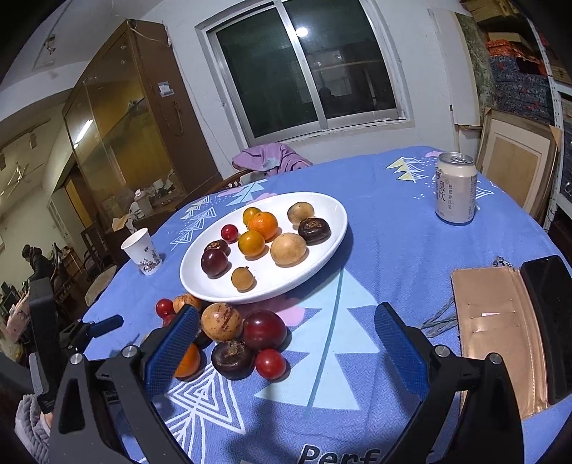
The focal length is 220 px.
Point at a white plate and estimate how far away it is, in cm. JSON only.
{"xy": [265, 274], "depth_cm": 28.0}
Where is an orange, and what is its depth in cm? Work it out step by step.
Location: (251, 242)
Opposite edges: (238, 243), (264, 243)
Size in the image = 264 - 238 = 26 px
Real size ≈ 3.7 cm
Depth = focal length × real size / size in the image = 220 × 3.7 / 26 = 31.3 cm
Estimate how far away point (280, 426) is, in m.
0.128
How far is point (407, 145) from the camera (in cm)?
113.2
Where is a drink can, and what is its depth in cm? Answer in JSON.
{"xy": [455, 171], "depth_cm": 20.7}
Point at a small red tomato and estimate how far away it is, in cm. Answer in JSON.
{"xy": [269, 363], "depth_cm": 16.1}
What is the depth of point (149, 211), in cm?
124.7
